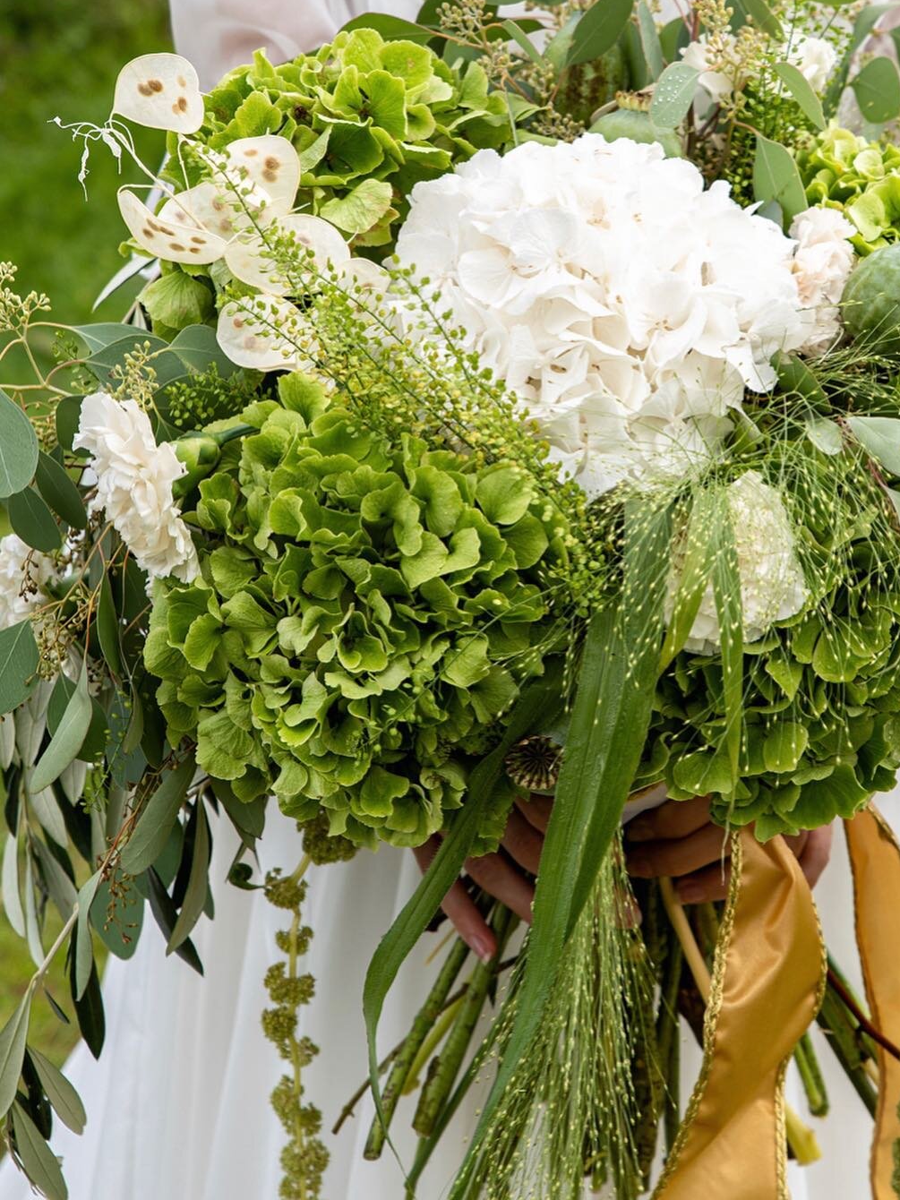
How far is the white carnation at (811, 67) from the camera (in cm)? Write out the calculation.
Endpoints: (832, 43), (809, 84)
True span ≈ 2.0 cm
Span in pixels = √((832 - 809)² + (84 - 43)²) = 47 px
Focal length ≈ 3480 px
Depth = focal length × true span / span in pixels = 3480 × 2.0 / 47 = 148.1 cm
